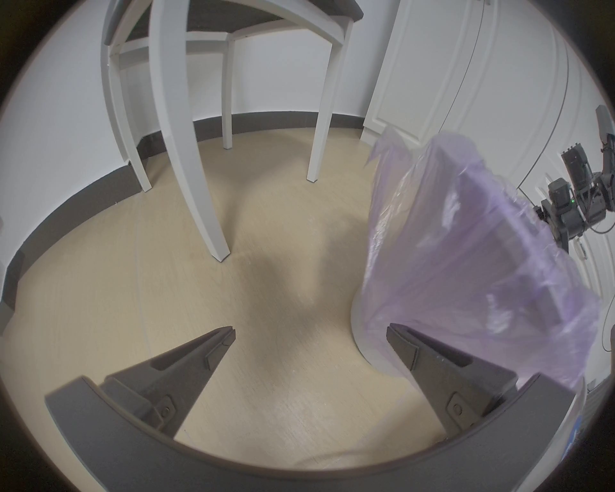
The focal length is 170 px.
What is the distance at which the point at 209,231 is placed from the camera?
0.211 metres

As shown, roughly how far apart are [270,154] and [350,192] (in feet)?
1.035

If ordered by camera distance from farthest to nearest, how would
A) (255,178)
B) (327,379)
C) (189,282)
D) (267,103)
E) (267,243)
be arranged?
1. (267,103)
2. (255,178)
3. (267,243)
4. (189,282)
5. (327,379)

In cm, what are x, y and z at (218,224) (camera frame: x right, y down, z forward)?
(-12.6, -3.3, 21.8)

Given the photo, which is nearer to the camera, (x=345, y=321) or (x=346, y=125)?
(x=345, y=321)

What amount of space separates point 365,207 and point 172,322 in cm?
49.5

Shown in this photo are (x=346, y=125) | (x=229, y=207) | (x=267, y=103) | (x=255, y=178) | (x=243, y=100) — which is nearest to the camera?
(x=229, y=207)

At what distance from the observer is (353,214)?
0.407 metres

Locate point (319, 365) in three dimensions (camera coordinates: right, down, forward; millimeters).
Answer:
(18, 166, 201)

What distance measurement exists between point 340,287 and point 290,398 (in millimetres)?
188

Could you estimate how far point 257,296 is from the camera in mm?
247

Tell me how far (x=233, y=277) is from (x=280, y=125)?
2.710ft

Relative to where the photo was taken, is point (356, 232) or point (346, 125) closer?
point (356, 232)

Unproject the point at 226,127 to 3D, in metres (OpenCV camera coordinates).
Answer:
(-0.282, -0.423, 0.467)

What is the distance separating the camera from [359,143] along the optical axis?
80.7 cm

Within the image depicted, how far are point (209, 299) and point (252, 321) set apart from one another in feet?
0.252

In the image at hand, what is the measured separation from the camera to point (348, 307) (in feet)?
0.854

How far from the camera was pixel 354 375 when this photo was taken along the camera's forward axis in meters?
0.196

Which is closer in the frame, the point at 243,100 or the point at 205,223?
the point at 205,223

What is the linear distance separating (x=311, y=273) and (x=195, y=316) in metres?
0.201

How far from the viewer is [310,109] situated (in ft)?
2.453

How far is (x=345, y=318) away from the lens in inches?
9.79

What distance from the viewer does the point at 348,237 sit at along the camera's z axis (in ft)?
1.164
